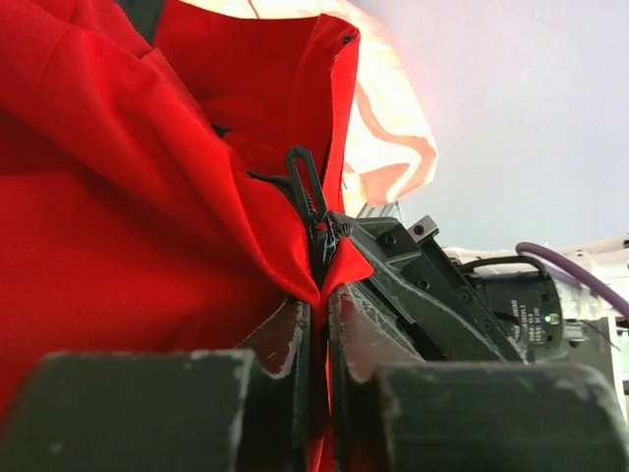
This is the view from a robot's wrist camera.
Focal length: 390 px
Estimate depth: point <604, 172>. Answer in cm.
64.2 cm

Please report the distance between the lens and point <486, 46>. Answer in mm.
619 mm

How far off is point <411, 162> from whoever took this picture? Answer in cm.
62.4 cm

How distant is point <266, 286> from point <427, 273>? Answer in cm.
9.5 cm

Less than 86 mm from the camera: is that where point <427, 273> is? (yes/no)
No

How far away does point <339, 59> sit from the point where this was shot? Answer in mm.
158 mm

